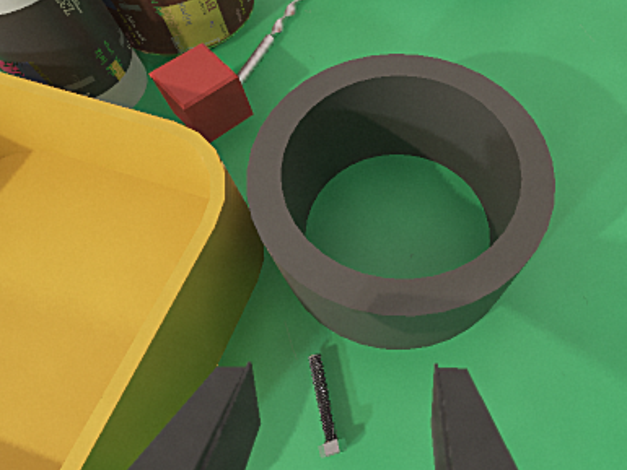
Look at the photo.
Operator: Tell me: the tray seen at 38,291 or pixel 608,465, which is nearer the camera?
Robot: I'd say pixel 608,465.
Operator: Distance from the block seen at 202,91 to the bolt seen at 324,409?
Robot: Straight line: 13.2 centimetres.
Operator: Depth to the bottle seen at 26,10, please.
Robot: Close to 17.6 centimetres.
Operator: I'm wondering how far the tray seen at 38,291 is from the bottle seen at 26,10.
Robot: Roughly 10.0 centimetres.
